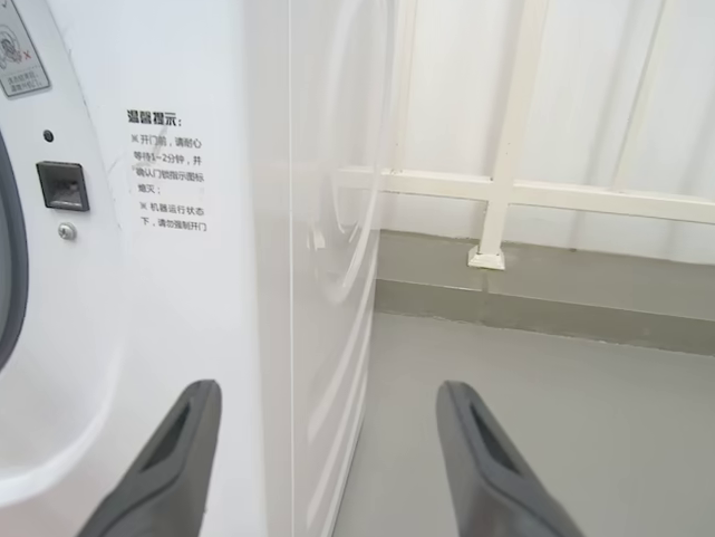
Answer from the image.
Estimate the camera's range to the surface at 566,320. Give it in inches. The surface at 566,320 sits about 40.2 in away.
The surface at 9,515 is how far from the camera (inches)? 13.0 in from the camera.
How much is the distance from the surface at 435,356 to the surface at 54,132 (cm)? About 76.9 cm apart.
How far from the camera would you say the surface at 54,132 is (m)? It's about 0.229 m away.
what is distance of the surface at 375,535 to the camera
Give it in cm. Approximately 60.3 cm.
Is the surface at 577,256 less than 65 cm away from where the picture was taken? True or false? False.
